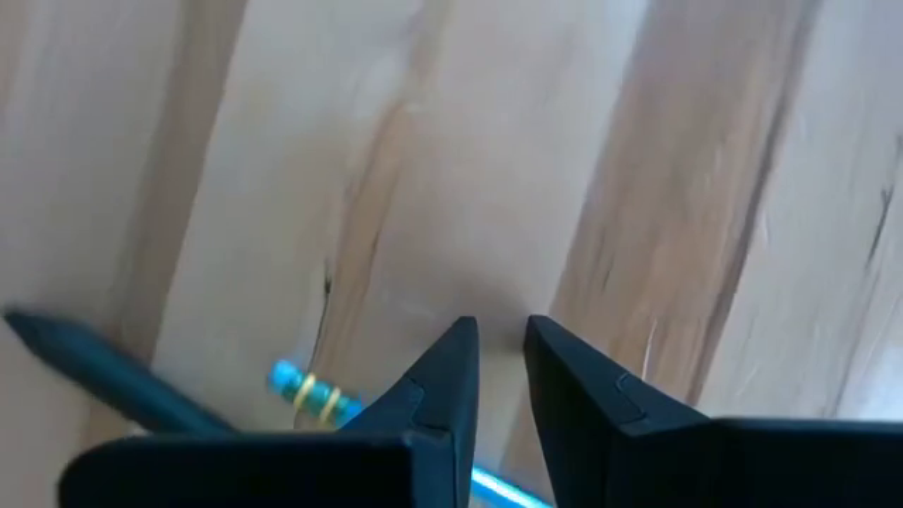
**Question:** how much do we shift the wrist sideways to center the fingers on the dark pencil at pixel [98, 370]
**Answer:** 94 mm to the left

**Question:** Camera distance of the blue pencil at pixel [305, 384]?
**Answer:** 110 mm

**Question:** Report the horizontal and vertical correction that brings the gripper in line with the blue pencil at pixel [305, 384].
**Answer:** 48 mm to the left, 13 mm down

